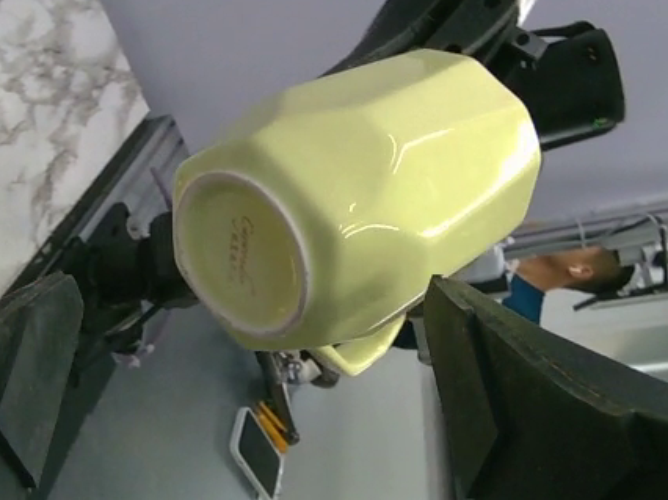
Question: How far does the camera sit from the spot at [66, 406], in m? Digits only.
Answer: 0.543

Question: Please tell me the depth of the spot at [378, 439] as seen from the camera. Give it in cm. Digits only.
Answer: 295.3

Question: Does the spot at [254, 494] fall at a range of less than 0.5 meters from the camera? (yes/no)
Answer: No

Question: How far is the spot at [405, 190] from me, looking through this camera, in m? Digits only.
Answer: 0.160

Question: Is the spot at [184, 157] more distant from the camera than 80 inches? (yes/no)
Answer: No

